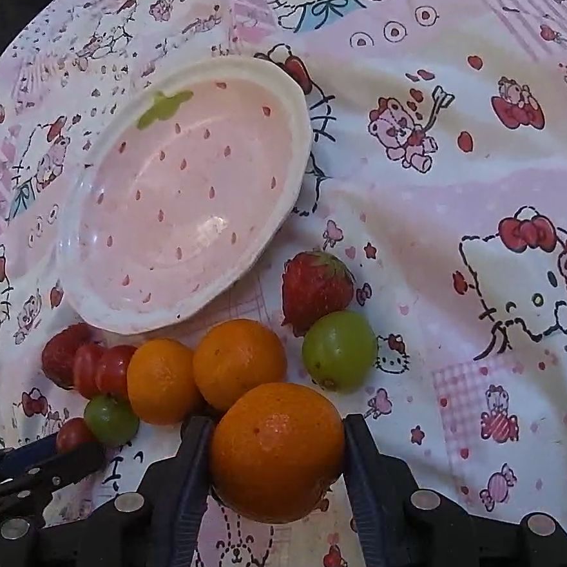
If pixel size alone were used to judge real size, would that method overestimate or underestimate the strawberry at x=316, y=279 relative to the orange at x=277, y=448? underestimate
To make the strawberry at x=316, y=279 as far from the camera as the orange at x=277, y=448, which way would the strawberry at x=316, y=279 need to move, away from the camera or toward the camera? toward the camera
